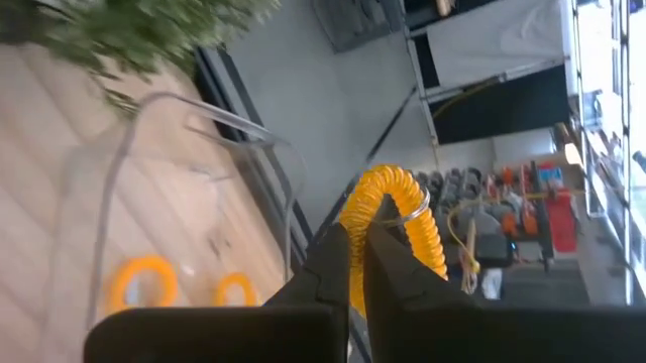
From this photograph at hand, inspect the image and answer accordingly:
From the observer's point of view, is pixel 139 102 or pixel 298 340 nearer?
pixel 298 340

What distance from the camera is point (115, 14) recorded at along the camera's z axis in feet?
0.42

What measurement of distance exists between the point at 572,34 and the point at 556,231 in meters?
2.87

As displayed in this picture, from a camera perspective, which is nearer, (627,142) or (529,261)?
(529,261)

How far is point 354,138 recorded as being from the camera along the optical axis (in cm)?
264.7

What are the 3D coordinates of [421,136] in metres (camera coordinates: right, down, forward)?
(1.352, -0.625, 4.351)

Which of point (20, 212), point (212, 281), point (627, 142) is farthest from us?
point (627, 142)

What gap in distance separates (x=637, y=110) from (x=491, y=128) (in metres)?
1.73

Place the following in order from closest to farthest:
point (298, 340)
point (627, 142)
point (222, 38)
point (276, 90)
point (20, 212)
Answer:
point (298, 340) < point (222, 38) < point (20, 212) < point (276, 90) < point (627, 142)

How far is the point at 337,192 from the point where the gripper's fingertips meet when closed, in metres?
2.20

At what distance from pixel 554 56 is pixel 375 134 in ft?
8.19

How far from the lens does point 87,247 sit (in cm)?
24.5

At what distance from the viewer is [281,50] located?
1.92 meters

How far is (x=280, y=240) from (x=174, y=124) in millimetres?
194

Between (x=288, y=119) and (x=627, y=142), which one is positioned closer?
(x=288, y=119)

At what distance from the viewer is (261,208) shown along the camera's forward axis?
0.41 meters

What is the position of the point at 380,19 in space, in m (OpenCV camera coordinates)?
(0.499, -1.356, 2.694)

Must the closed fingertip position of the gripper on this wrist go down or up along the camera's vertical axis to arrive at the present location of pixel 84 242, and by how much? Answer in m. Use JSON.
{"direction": "down", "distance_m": 0.026}

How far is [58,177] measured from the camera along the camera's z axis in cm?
23.5

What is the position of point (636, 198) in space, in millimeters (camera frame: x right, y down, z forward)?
(4251, 195, 4360)

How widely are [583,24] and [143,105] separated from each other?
513.8 cm

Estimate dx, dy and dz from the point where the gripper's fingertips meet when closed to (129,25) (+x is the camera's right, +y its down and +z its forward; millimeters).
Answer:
(-89, -84, 25)

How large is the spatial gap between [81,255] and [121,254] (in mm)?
28

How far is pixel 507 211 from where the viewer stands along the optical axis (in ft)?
8.02

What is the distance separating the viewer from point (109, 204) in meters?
0.26

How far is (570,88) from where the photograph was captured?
3810mm

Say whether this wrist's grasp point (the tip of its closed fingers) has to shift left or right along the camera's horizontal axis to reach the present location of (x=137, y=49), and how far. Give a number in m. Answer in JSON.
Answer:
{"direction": "left", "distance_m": 0.091}
